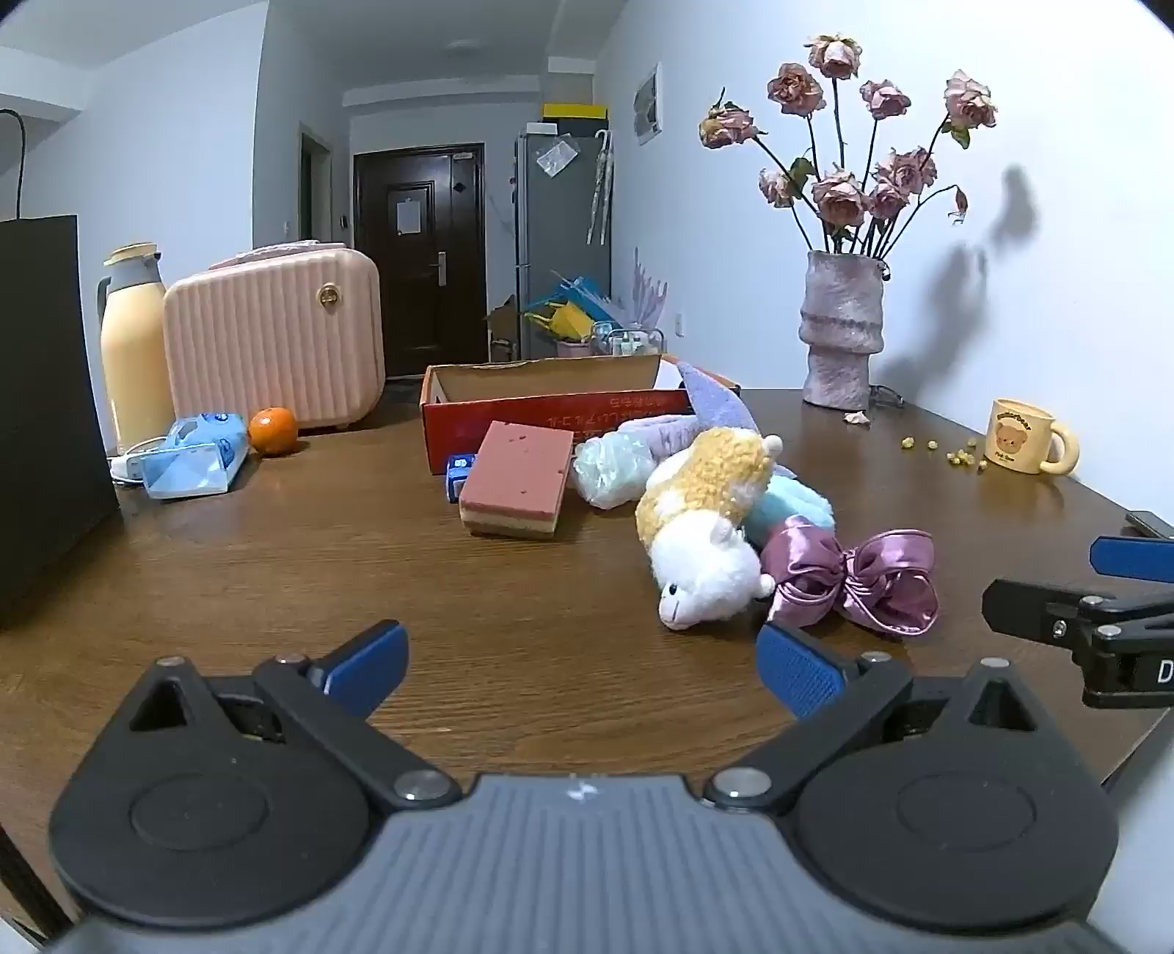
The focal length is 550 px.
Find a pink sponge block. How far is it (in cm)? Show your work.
Pixel: (511, 494)
Endpoints: (469, 475), (564, 488)
Apparent span = √((564 − 469)² + (488 − 475)²) = 96 px
True span ≈ 7.2 cm
Depth = focal length × true span ÷ apparent span = 550 × 7.2 ÷ 96 = 41.2 cm
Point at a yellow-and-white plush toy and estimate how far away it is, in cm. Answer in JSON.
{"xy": [695, 505], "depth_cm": 32.4}
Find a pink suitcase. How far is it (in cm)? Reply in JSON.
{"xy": [279, 326], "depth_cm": 59.2}
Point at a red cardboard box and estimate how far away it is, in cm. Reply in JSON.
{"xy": [585, 395], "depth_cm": 52.1}
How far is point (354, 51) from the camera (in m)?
2.702
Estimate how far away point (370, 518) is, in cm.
43.4
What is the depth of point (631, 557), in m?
0.378
